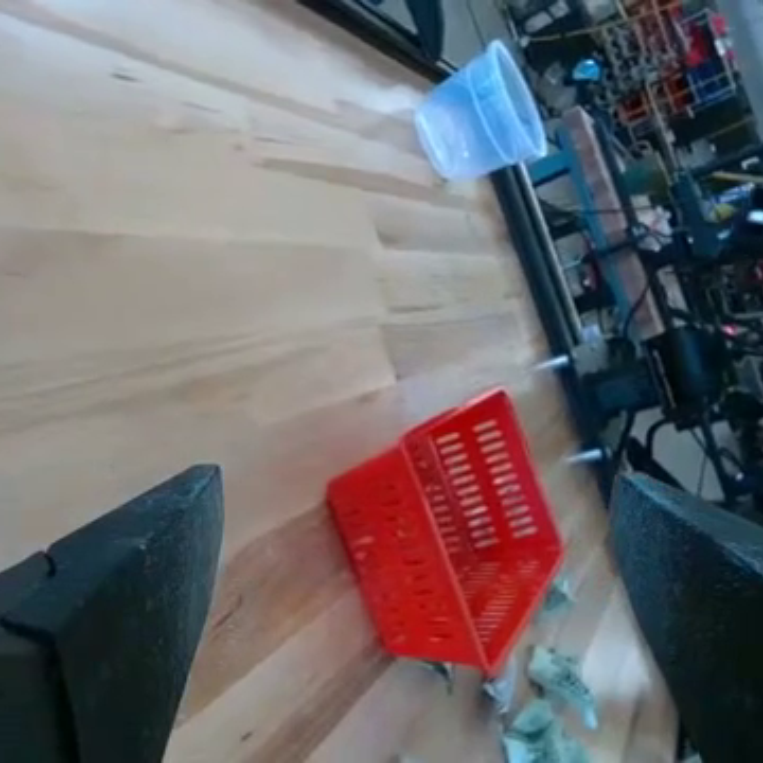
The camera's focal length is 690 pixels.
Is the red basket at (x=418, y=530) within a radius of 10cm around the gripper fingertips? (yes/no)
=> no
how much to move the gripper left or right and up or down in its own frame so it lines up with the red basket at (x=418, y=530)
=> right by 1.3cm; down by 10.9cm
